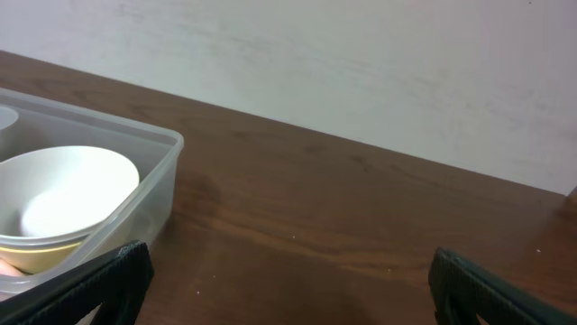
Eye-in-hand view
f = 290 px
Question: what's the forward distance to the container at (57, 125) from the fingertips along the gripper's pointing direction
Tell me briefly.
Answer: Roughly 8.4 inches.

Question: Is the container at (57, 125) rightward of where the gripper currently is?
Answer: No.

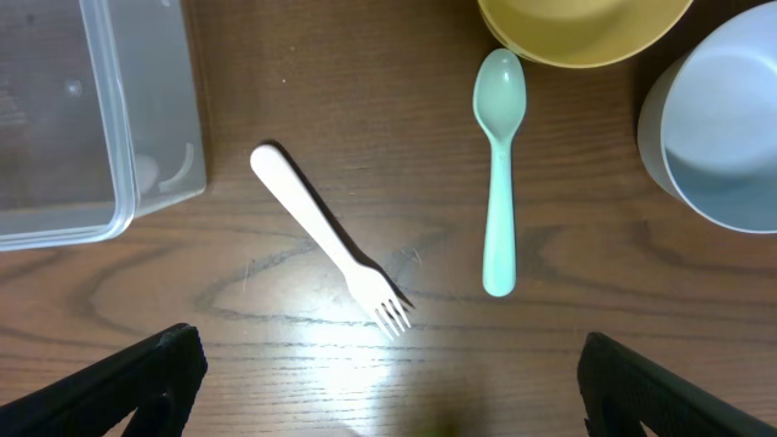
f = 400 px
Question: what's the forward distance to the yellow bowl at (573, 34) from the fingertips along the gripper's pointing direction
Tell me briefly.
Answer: Roughly 7.6 inches.

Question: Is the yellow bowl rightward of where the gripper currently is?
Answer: Yes.

